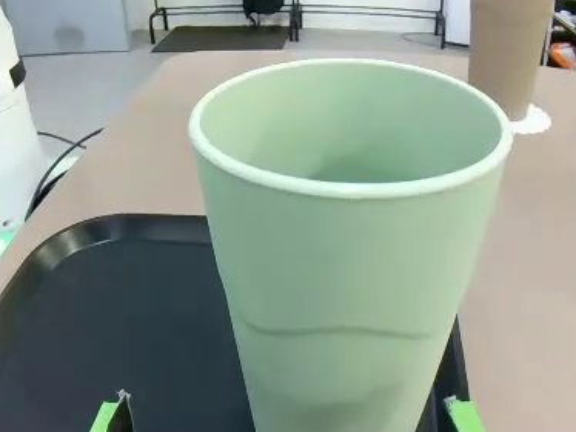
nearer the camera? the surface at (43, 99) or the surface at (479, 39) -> surface at (479, 39)
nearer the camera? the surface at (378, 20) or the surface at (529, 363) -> surface at (529, 363)
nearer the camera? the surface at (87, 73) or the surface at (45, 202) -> surface at (45, 202)
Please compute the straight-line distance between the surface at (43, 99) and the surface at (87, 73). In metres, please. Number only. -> 0.42
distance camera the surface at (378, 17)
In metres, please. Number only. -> 3.84
